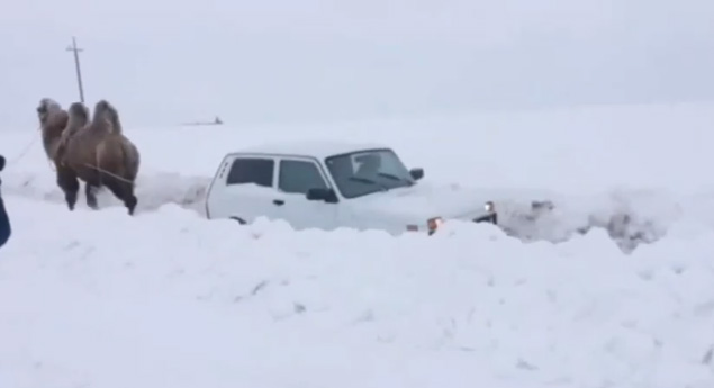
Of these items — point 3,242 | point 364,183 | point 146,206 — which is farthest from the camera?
point 146,206

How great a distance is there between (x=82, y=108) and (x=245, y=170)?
6137 millimetres

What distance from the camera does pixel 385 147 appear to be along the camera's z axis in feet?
35.3

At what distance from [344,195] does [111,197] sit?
951cm

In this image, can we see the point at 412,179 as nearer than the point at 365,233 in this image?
No

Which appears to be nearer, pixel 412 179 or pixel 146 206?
pixel 412 179

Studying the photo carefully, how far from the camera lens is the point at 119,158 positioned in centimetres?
1416

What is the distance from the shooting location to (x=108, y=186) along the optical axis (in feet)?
47.1

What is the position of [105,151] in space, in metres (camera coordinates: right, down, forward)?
(-4.42, -0.75, 14.05)

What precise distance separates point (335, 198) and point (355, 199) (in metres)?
0.24

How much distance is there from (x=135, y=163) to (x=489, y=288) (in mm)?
9821

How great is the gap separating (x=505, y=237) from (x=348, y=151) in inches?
144

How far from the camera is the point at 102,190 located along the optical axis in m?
15.3

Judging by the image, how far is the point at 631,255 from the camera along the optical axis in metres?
6.30

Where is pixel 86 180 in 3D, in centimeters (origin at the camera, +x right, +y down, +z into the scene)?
(-498, -25, 1473)

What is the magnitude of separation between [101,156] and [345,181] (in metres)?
6.17

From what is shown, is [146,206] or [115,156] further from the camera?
[146,206]

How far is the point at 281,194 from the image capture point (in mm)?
10062

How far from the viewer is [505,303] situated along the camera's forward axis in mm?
5801

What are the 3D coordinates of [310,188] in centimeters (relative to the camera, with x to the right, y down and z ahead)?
(-56, -7, 970)

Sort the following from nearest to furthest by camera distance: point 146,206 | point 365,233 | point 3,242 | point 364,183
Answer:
point 3,242 < point 365,233 < point 364,183 < point 146,206

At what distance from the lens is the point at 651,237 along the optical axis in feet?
38.5

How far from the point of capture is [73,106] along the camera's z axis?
15.3m
